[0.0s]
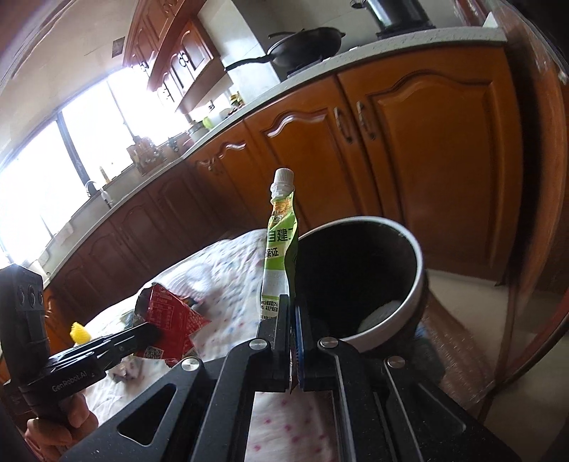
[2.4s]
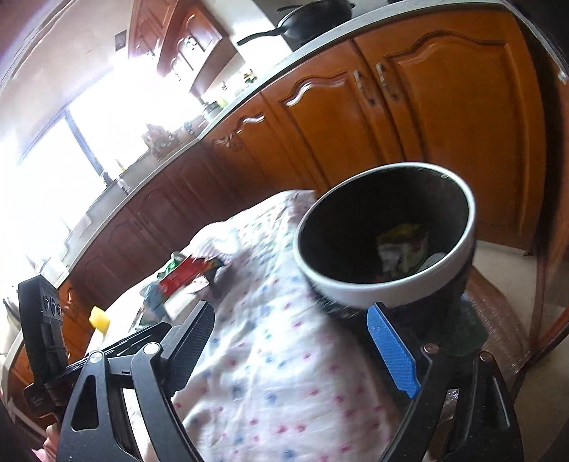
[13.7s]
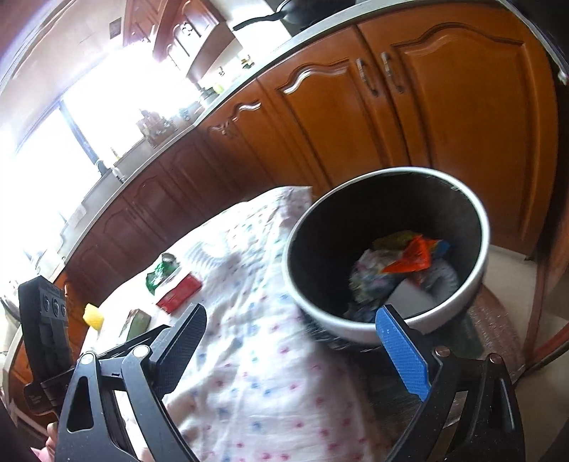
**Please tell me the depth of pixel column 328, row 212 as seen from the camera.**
about 0.26 m

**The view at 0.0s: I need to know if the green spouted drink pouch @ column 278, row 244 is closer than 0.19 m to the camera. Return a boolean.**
true

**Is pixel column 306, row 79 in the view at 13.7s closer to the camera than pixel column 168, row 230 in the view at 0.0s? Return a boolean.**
true

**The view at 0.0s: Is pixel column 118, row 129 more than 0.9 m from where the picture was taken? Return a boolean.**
true

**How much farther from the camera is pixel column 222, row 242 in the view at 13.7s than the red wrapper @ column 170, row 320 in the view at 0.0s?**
0.19 m

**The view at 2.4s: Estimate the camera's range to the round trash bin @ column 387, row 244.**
about 0.28 m

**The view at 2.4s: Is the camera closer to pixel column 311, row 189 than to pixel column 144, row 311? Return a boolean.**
false

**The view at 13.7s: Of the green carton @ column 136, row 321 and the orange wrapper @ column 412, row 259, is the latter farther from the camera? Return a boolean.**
false

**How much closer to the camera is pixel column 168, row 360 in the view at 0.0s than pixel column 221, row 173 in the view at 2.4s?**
1.33 m

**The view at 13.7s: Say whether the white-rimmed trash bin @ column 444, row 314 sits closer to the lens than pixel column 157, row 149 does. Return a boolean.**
true

